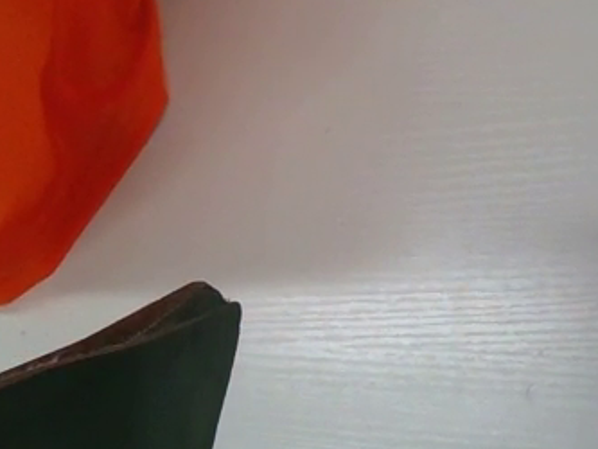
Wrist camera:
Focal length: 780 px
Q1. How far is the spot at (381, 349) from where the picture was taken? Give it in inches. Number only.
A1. 13.0

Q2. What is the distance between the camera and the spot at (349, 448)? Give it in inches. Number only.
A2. 12.8

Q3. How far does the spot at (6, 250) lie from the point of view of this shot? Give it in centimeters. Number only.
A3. 38.3

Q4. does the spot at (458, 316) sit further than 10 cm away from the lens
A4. yes

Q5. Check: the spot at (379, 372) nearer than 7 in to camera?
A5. no

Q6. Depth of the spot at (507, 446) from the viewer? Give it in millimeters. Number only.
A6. 300

